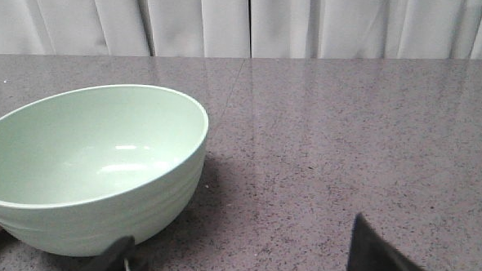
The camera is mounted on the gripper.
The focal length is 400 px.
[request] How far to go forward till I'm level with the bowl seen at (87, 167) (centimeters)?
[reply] 29.4
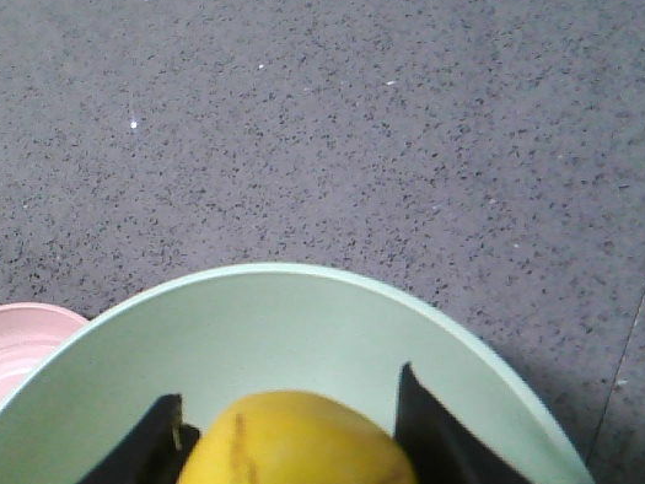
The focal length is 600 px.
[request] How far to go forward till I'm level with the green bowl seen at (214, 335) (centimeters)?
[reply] 9.8
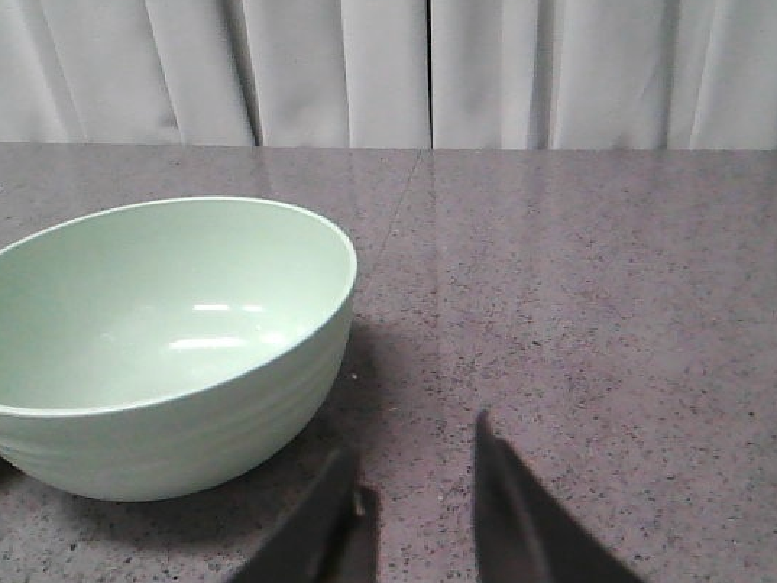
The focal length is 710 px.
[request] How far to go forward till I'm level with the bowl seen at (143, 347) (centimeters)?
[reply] 29.0
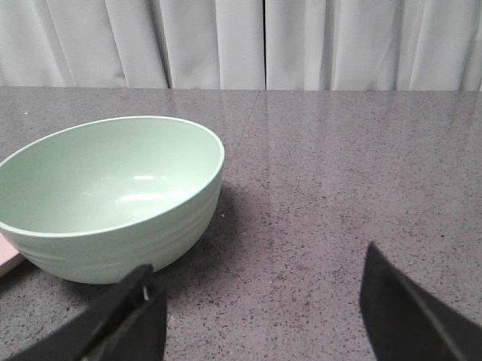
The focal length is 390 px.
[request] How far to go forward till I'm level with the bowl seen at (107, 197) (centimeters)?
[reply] 29.4
